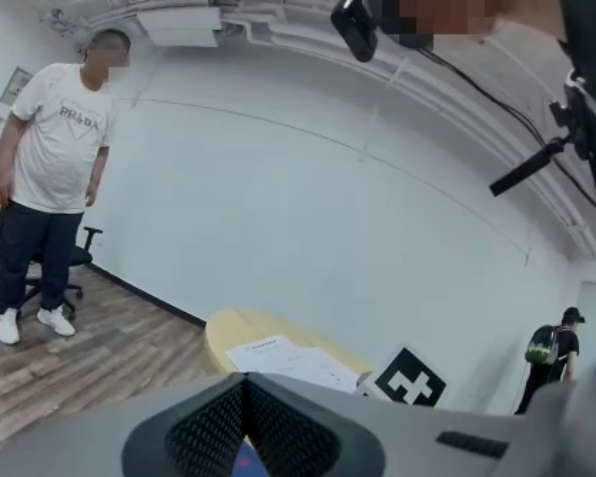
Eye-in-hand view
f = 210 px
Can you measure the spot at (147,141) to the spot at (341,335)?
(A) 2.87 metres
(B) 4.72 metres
A
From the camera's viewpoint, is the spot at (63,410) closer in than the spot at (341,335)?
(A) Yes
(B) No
A
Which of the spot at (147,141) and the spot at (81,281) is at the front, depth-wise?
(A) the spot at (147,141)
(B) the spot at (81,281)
B
